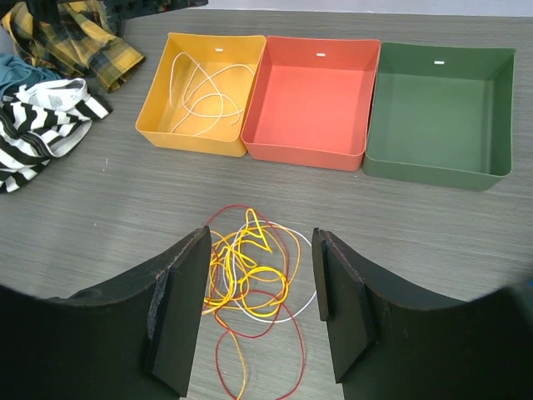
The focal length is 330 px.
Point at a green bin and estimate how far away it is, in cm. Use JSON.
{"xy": [441, 121], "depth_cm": 50.5}
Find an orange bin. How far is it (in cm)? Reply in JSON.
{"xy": [311, 97], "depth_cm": 55.9}
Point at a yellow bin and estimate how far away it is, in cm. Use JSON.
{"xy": [193, 110], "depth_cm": 59.2}
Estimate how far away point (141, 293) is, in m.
0.074
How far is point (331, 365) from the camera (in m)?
0.423
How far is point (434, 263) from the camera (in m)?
0.442
